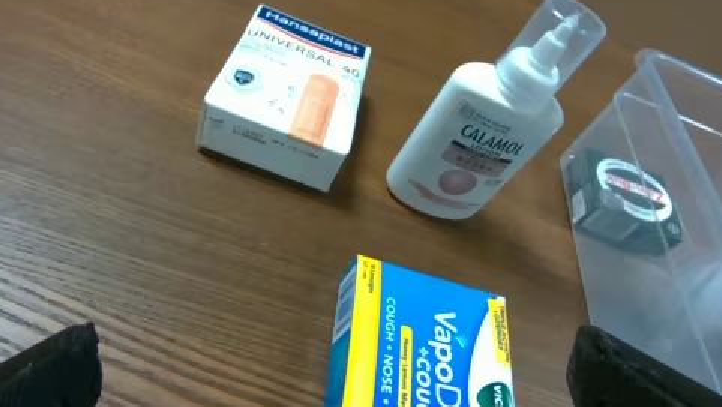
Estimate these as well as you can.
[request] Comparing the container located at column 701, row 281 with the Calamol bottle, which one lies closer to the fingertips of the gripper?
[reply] the Calamol bottle
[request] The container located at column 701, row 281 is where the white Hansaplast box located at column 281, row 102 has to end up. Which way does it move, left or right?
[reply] right
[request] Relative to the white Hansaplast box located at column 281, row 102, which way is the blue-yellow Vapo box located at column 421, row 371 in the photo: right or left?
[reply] right
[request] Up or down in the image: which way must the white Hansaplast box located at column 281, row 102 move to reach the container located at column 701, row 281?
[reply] down
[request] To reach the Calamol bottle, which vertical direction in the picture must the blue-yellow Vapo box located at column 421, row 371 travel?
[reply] up
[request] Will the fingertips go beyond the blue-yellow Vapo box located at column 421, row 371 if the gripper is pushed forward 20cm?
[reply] yes
